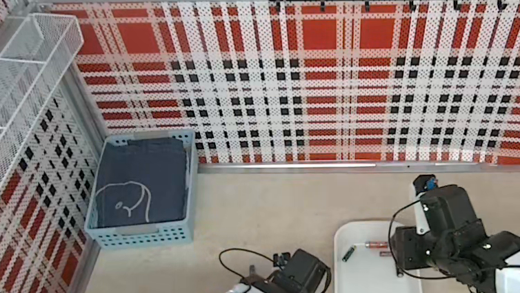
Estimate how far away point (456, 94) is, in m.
1.146
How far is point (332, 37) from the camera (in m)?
1.023
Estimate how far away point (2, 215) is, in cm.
86.5
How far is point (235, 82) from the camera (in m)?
1.105
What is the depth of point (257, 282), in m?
0.707
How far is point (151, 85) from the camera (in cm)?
110.5
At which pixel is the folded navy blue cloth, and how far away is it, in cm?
(141, 181), 109.8 cm
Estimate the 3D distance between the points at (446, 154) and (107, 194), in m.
0.800
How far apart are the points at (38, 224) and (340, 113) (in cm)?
66.9
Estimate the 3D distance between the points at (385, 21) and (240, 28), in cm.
28.6
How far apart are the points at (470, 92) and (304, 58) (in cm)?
38.2
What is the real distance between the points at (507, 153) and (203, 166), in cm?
77.3
